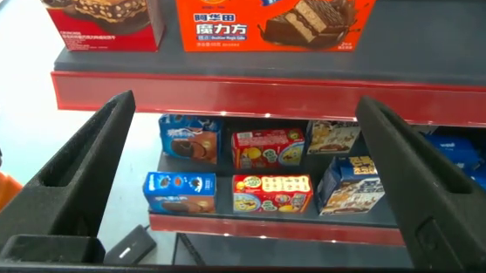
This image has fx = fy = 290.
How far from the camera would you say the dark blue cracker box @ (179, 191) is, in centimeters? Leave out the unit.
51.9
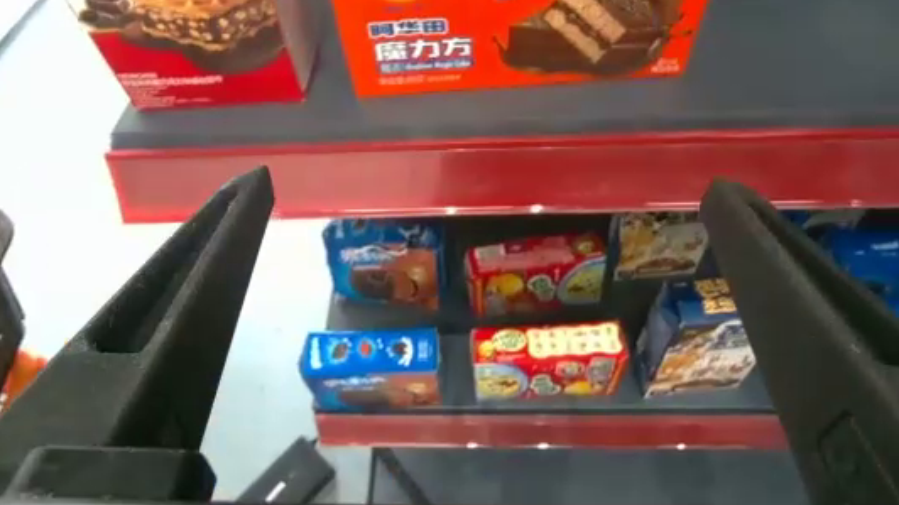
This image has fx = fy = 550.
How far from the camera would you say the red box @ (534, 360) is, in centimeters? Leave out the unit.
51.8
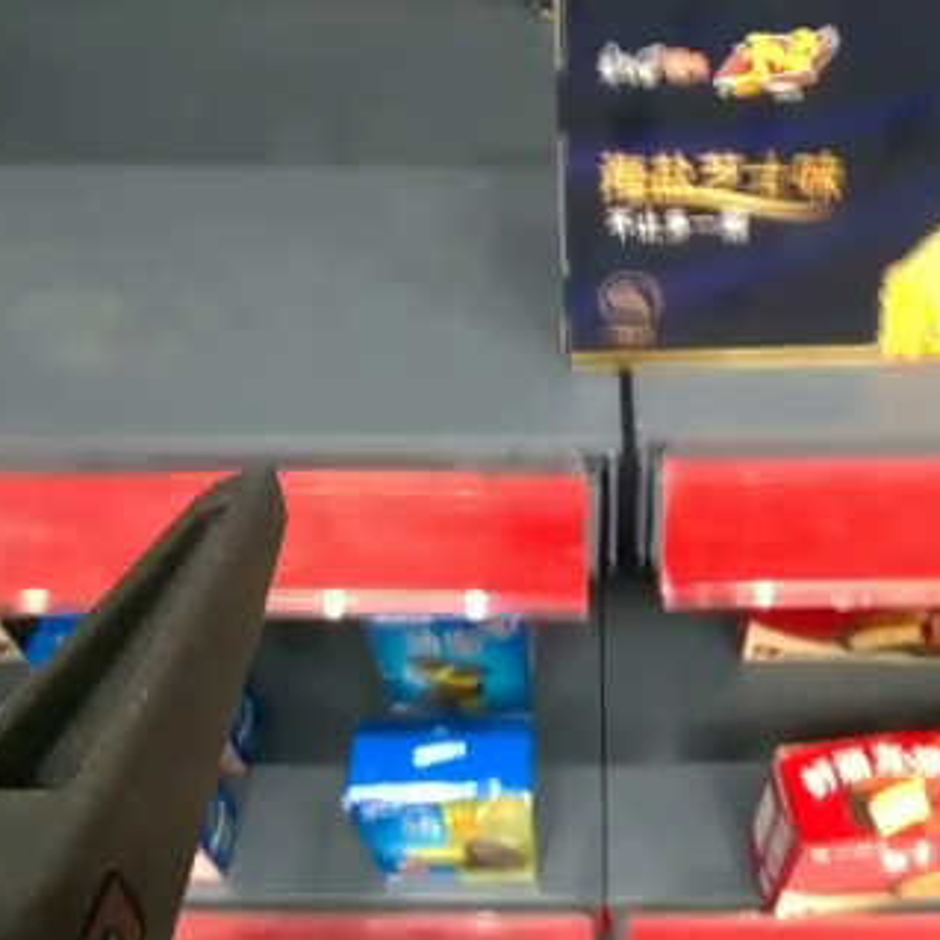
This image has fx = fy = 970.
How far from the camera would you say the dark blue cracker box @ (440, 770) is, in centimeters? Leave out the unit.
49.9
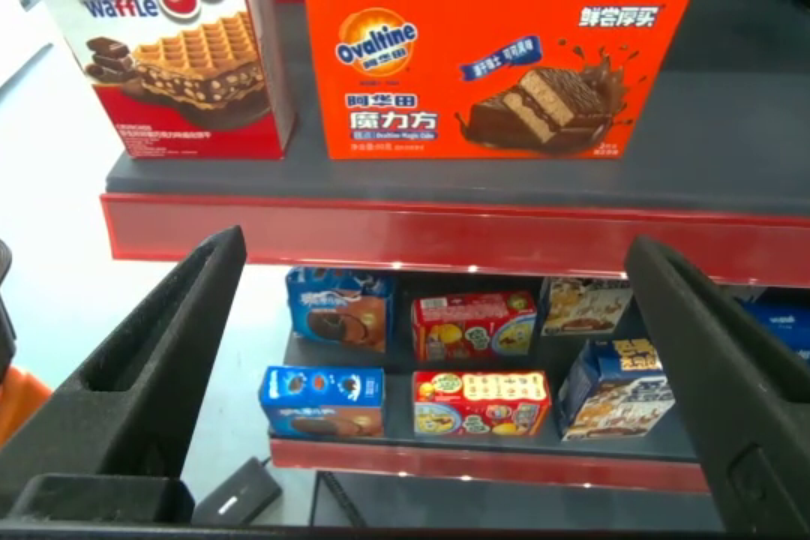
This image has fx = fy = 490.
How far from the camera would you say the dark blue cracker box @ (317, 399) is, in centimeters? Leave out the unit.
51.9
